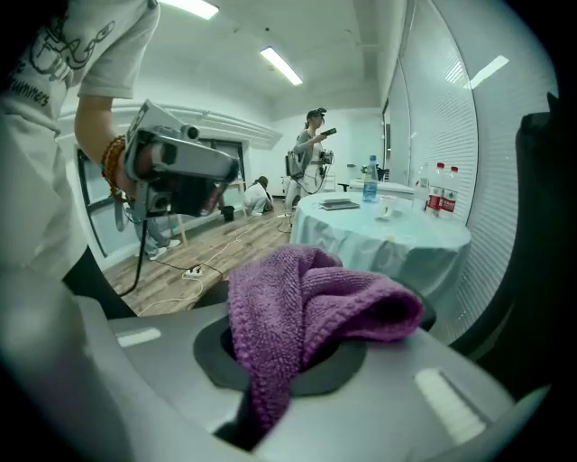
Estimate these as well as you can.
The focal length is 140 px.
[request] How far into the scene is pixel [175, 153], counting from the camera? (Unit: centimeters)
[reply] 9.4 centimeters, roughly.
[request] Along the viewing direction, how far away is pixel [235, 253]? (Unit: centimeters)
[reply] Close to 157.3 centimeters.
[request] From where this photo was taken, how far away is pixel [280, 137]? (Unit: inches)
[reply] About 140.9 inches from the camera.
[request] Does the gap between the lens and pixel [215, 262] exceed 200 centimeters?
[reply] No.
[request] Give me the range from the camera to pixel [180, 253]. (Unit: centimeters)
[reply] Roughly 152.0 centimeters from the viewpoint.
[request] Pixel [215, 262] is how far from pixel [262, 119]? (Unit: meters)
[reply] 3.859 meters
